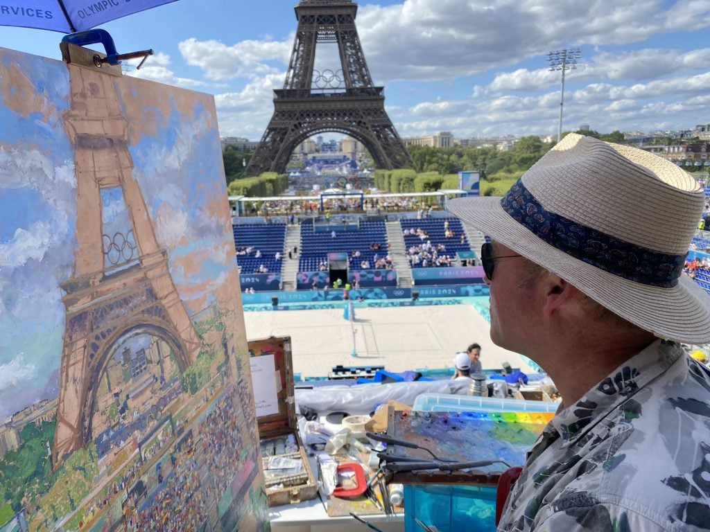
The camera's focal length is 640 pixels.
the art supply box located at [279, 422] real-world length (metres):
0.48
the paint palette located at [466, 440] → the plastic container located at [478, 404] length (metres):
0.32
